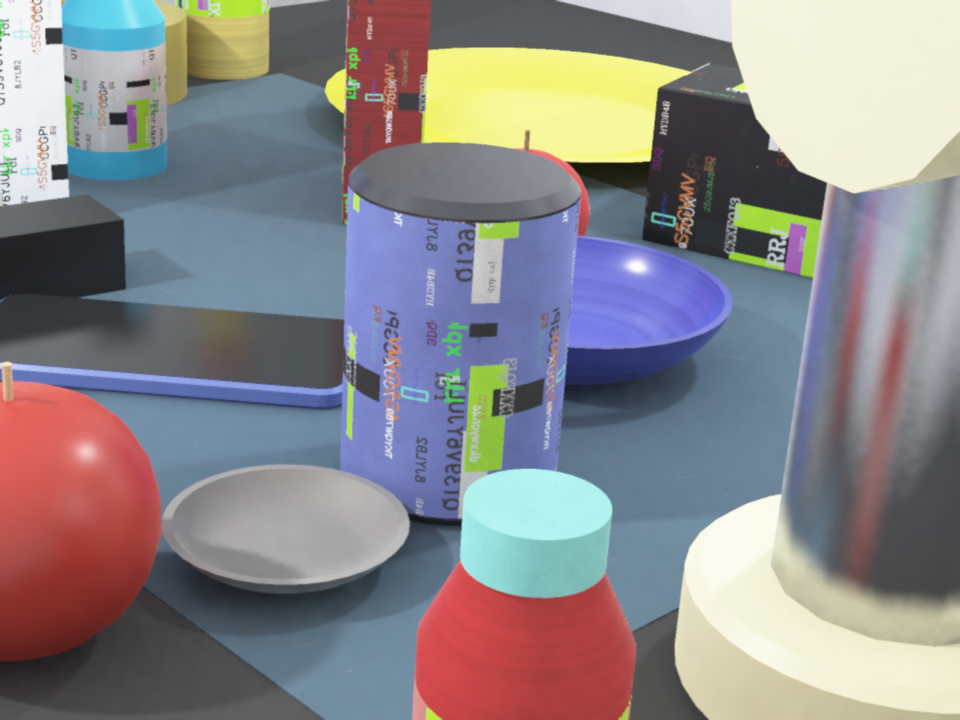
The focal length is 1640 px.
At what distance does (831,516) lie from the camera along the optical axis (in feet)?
1.376

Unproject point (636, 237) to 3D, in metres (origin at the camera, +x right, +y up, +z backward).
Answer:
(0.078, 0.061, -0.815)

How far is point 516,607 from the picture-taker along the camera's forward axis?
324mm

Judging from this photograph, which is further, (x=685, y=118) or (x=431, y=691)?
(x=685, y=118)

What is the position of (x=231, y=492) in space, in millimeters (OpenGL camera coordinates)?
(-80, -42, -527)

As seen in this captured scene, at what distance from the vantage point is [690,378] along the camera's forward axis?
657 millimetres

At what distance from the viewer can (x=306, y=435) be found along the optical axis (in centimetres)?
58.9

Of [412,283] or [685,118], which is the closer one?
[412,283]

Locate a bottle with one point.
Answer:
(527,609)

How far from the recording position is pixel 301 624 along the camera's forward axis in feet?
1.559

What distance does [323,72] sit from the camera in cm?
109.4

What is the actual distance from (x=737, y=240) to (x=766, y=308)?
2.45 inches

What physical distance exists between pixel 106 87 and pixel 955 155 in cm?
56.6

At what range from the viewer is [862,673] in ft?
1.336

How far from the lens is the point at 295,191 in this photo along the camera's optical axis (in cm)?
85.1

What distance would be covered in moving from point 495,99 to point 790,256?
316 mm

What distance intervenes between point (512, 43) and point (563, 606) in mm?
930

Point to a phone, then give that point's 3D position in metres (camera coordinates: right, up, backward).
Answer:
[173, 350], at (-0.118, 0.004, -0.631)

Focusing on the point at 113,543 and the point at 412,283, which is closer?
the point at 113,543
